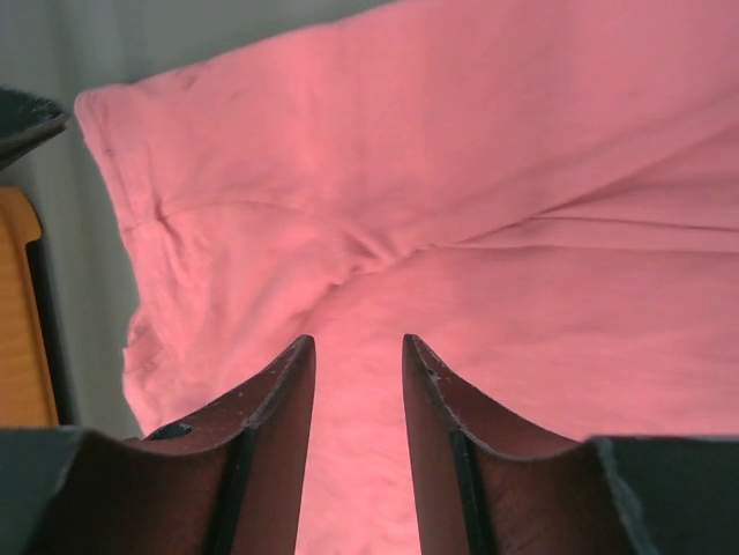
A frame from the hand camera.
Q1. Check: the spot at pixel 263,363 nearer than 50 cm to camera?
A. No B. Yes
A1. B

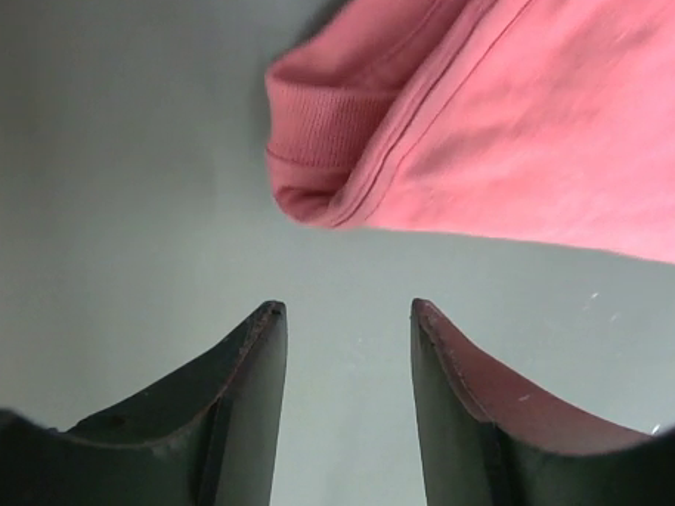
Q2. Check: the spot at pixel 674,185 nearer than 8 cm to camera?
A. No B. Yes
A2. A

